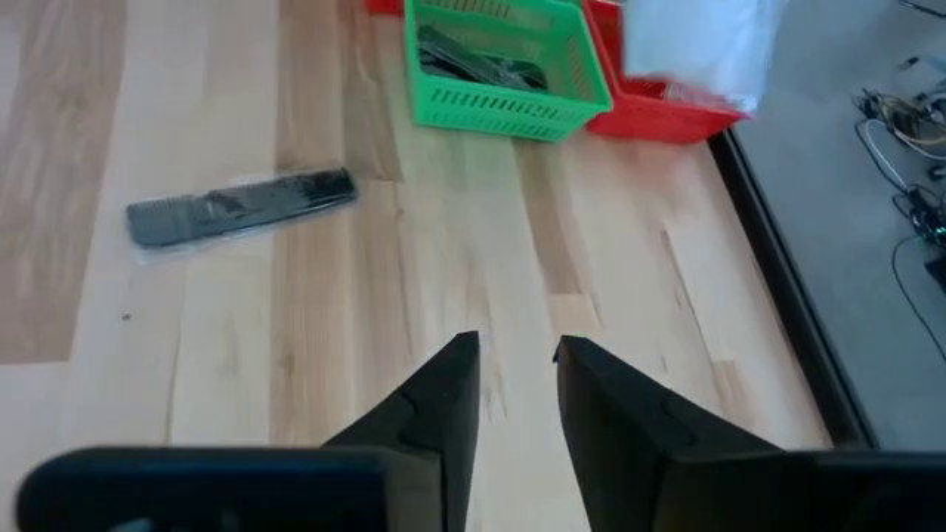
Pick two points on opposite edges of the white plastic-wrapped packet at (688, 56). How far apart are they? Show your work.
Physical size ≈ 12.5 cm
Edge pixels: (624, 56), (770, 56)
Size in pixels = 770 − 624 = 146 px
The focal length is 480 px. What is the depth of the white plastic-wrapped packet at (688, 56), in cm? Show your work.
Distance = focal length × physical size ÷ size in pixels = 480 × 12.5 ÷ 146 = 41.1 cm
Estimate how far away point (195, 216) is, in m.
0.270
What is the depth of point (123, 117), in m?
0.280
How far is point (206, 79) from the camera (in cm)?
31.1
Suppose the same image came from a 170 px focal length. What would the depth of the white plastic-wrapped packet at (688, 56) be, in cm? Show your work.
Distance = focal length × physical size ÷ size in pixels = 170 × 12.5 ÷ 146 = 14.6 cm
